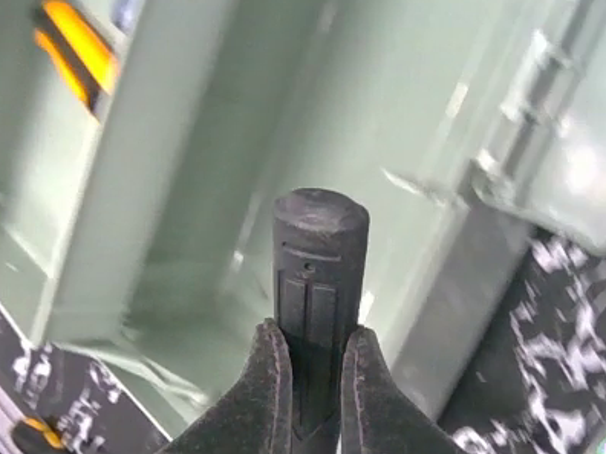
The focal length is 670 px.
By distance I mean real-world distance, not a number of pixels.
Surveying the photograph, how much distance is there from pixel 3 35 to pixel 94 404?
1.034 ft

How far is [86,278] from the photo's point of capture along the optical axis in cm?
31.1

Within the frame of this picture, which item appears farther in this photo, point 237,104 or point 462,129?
point 237,104

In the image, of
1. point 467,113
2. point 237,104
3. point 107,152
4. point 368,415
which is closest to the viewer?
point 368,415

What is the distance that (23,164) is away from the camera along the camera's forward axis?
416mm

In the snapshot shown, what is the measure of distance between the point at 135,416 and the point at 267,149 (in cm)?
24.8

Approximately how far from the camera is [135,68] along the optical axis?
0.938ft

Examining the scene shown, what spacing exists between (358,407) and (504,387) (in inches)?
10.18

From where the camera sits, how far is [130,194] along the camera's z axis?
12.16 inches

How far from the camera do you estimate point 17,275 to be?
36.8 cm

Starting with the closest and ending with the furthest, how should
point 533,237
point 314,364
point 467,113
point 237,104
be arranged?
point 314,364, point 533,237, point 467,113, point 237,104

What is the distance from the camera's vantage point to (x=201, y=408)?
348 mm

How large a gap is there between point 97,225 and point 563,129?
0.660 ft

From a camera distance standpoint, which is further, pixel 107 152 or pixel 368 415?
pixel 107 152

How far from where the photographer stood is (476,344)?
1.090ft

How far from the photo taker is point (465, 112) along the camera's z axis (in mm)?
352

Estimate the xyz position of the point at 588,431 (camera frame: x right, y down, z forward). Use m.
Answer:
(0.133, 0.095, 0.299)

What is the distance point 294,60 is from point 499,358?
22.1 centimetres

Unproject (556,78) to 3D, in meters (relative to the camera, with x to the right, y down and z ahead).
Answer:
(0.086, -0.050, 0.222)

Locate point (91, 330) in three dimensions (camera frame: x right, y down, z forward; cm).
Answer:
(-10.3, 5.1, 32.5)

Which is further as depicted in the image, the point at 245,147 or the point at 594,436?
the point at 245,147

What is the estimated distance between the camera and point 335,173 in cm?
40.7

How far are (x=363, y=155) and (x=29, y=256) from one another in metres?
0.20
